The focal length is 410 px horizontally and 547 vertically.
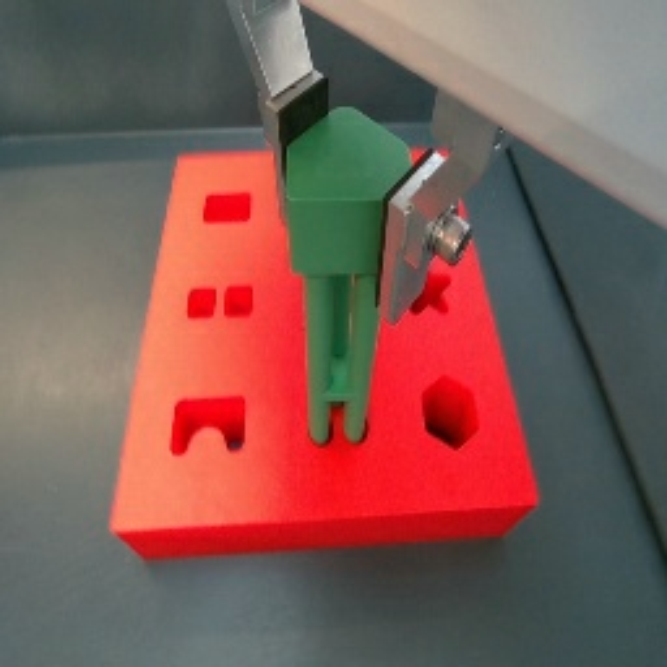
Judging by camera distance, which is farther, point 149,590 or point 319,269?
point 149,590

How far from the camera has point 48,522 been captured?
0.256 meters

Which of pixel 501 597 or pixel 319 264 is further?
pixel 501 597

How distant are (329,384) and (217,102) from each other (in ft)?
1.027

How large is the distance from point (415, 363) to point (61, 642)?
23.8cm

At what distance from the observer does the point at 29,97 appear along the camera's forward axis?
0.404m

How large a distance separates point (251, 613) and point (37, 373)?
0.210 meters

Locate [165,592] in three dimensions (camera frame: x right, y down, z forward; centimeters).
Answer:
(-9.6, 11.6, 24.0)

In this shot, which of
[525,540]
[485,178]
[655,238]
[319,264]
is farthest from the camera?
[485,178]

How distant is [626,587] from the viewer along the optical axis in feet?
0.807

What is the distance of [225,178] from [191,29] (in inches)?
5.48

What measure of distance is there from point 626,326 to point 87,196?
1.530ft

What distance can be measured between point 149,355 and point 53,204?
0.220m

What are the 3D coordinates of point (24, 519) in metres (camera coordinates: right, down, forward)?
(-0.192, 0.089, 0.257)

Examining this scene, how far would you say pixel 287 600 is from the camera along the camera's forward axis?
240mm

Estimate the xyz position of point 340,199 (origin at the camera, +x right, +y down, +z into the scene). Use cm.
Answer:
(0.4, -3.1, 12.5)

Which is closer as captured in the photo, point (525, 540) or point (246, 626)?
point (246, 626)

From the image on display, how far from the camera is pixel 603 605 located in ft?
0.792

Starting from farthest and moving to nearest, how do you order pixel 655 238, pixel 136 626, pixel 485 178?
pixel 485 178 > pixel 655 238 > pixel 136 626

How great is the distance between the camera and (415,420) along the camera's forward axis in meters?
0.237

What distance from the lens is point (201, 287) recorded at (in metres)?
0.276

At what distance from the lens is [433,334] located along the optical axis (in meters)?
0.264

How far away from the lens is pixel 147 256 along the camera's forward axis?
354 mm
